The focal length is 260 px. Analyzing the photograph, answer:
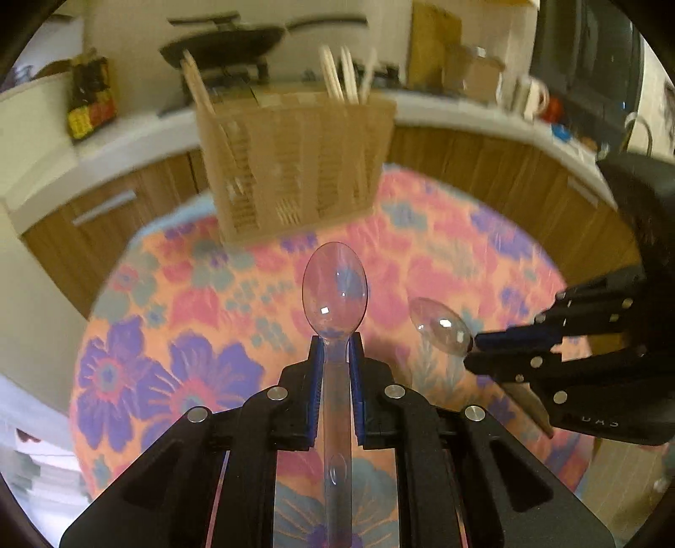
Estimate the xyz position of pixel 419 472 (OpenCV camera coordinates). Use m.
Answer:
(0.020, 0.046, 0.047)

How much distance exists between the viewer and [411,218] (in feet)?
1.030

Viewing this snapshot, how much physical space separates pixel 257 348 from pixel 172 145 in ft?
1.076

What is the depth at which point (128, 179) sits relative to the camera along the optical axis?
290mm

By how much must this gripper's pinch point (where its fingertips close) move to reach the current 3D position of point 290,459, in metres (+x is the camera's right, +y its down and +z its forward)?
(-0.031, 0.084, 0.009)

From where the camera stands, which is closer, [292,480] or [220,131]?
[292,480]

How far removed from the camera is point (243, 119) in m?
0.162

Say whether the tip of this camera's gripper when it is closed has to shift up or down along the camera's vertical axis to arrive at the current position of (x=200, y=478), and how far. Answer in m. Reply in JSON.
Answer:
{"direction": "down", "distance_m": 0.019}

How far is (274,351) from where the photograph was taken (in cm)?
18.9

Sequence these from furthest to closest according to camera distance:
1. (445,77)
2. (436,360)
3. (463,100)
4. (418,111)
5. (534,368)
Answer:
(445,77) > (463,100) > (418,111) > (436,360) > (534,368)

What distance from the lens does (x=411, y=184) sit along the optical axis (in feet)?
1.224

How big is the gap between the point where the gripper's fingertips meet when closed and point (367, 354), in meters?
0.072

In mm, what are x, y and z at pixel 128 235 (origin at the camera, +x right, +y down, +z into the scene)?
(-382, -80, 355)

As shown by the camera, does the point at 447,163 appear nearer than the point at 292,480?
No

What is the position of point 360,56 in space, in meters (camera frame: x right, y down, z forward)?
(0.094, -0.901, 0.758)

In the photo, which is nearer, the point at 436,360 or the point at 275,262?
the point at 436,360

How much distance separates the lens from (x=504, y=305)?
0.237 metres

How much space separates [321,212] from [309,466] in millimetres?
235

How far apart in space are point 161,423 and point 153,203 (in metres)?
0.364

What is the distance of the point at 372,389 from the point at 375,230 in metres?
0.232

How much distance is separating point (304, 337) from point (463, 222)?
26.5 cm

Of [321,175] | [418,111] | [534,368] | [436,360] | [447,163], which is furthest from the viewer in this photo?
[447,163]

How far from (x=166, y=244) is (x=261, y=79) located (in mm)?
535

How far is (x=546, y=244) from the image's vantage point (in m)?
0.763

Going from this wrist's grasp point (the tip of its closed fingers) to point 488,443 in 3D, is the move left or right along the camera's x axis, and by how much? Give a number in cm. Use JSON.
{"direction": "right", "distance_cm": 4.0}

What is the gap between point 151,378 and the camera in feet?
0.517

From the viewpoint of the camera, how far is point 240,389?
16.7 centimetres
